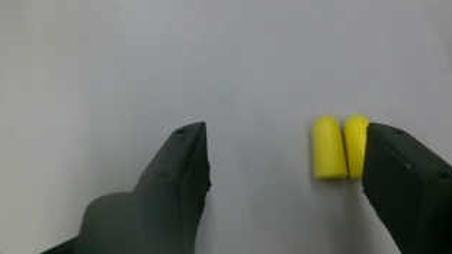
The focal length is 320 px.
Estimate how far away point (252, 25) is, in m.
0.15
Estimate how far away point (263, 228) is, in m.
0.12
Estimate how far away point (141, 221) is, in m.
0.06
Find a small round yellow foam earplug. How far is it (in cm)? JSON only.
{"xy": [327, 150], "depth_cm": 12.0}
